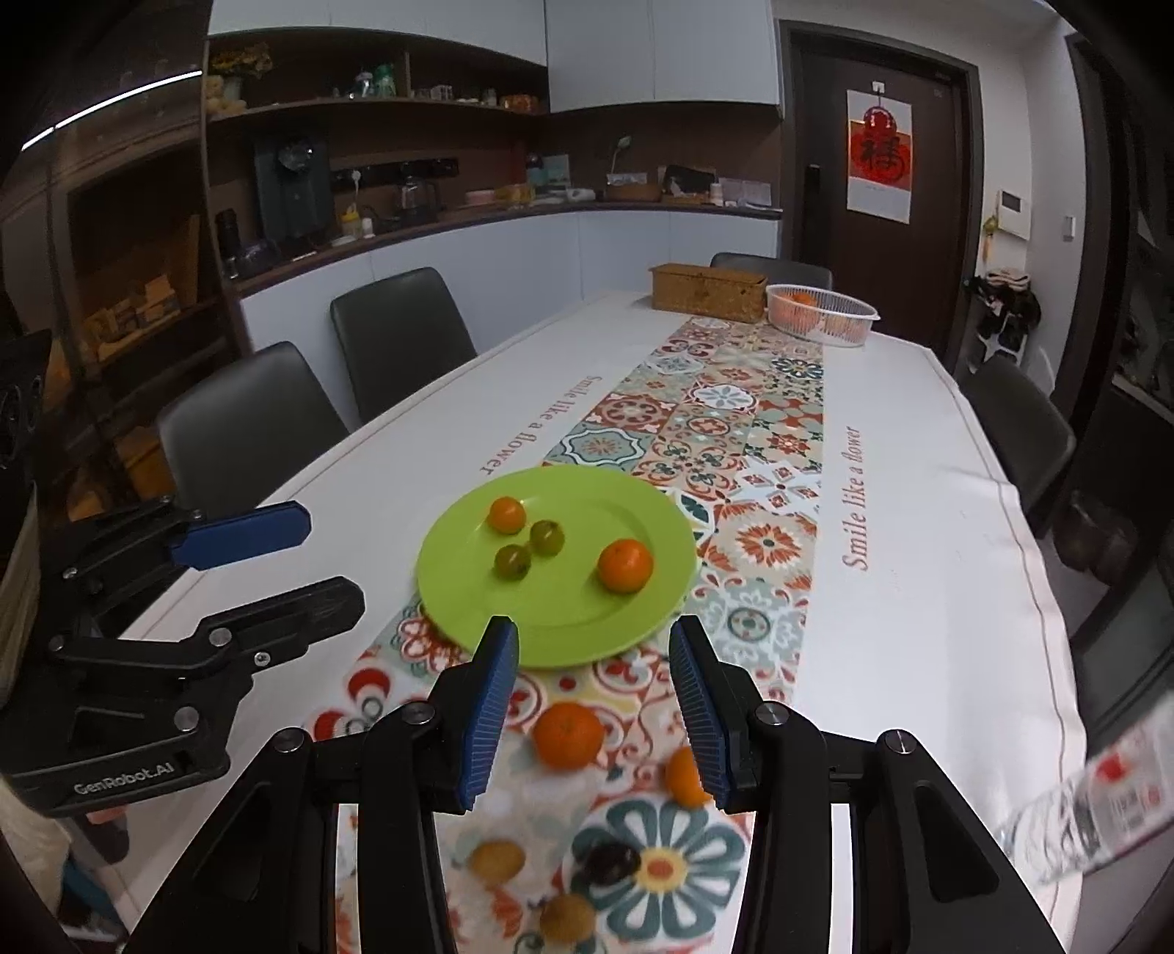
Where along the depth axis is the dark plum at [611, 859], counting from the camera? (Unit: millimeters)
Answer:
About 171 mm.
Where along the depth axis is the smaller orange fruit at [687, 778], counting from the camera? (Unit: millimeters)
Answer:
About 203 mm.
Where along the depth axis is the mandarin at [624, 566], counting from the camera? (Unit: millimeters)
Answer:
About 314 mm.
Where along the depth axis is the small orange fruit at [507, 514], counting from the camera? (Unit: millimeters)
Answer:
About 375 mm.
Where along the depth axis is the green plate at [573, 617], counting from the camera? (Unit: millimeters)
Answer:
About 314 mm.
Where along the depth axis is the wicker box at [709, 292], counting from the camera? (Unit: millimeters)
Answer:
About 899 mm.
